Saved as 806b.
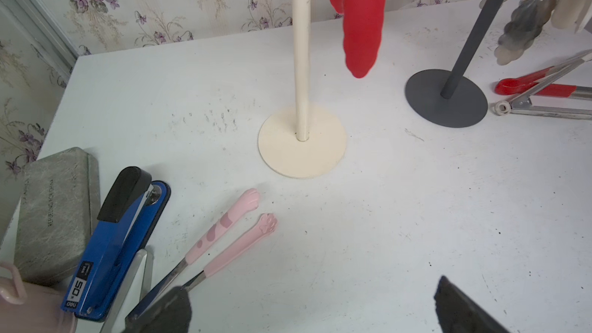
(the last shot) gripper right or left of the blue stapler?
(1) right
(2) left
1
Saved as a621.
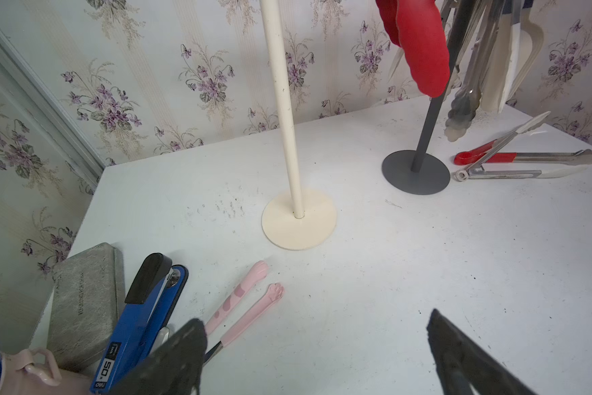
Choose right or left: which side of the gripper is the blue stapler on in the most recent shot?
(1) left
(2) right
1
